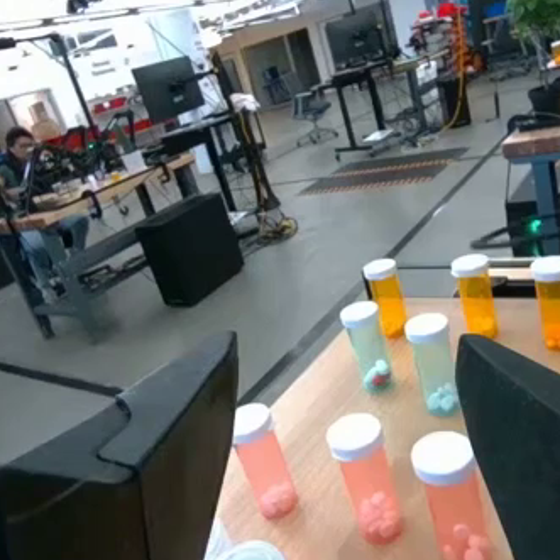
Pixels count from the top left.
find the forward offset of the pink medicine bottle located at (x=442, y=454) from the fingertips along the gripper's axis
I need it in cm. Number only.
9.6

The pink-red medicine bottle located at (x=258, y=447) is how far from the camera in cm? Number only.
28.6

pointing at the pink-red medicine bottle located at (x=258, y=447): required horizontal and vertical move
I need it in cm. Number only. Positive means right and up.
-3.7, -13.2

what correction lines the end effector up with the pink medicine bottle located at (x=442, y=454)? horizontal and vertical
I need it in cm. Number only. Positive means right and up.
+4.7, -10.1

